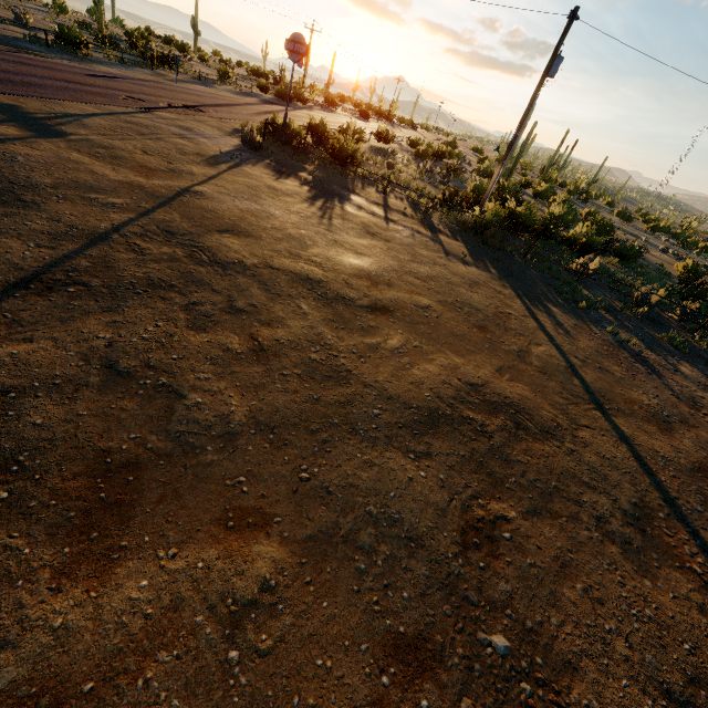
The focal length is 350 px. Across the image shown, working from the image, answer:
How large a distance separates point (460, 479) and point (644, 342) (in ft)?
37.1

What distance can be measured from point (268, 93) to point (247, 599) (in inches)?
2112

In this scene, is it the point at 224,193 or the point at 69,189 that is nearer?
the point at 69,189

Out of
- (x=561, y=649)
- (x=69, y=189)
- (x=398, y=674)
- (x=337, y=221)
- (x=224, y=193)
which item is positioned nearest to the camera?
(x=398, y=674)

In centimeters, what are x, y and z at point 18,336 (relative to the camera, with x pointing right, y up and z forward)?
(-431, 22, 455)

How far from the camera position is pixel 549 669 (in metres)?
3.40

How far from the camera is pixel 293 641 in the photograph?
300cm

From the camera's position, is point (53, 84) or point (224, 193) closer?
point (224, 193)

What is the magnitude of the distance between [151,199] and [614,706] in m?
11.6

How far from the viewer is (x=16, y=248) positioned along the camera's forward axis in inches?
229

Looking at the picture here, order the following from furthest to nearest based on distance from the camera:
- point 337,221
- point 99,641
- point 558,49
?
point 558,49
point 337,221
point 99,641

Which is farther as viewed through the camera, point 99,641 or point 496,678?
point 496,678

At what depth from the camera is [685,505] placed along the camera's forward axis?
5.88 m

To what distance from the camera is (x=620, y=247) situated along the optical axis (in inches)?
903

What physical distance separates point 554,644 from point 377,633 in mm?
1890

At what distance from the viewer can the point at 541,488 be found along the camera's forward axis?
520 centimetres

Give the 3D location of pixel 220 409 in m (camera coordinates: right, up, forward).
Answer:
(-1.72, -0.72, 4.58)

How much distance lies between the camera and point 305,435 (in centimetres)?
471

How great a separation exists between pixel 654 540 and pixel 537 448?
1.87m

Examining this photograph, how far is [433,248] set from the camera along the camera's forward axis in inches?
516

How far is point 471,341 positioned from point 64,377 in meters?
7.38

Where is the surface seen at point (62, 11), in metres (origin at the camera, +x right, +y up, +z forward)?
(-35.49, 41.68, 43.09)

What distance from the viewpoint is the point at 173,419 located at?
14.0 ft
